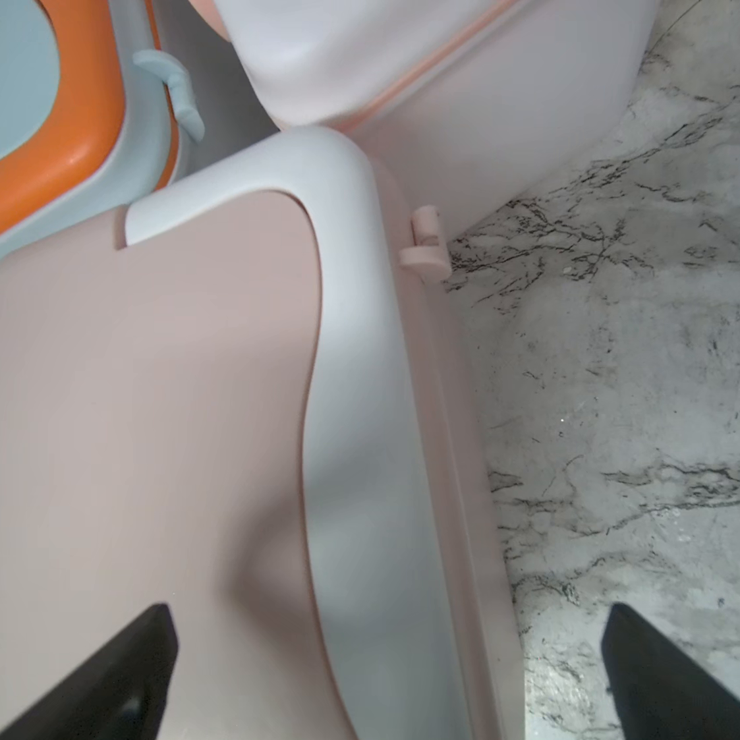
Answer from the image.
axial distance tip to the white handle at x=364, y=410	28mm
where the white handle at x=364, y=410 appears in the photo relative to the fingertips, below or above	above
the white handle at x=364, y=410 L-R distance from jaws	left 7mm
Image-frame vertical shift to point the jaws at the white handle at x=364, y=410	up
